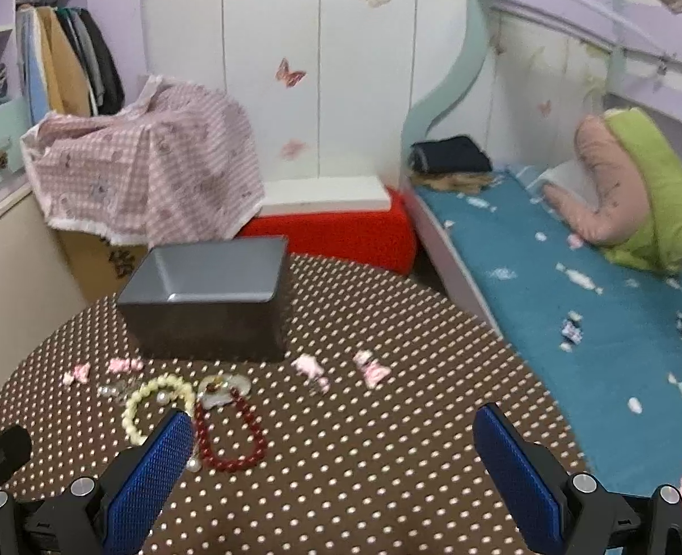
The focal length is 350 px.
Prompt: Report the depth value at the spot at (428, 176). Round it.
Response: About 1.4 metres.

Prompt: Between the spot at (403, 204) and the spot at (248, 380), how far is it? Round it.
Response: About 1.5 metres.

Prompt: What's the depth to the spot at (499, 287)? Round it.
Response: About 0.9 metres.

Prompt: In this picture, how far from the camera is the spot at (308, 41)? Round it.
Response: About 1.2 metres.

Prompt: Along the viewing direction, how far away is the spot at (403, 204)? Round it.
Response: About 1.6 metres.

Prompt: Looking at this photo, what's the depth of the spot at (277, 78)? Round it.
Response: About 1.3 metres.

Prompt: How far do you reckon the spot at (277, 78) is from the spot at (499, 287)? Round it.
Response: About 1.2 metres.

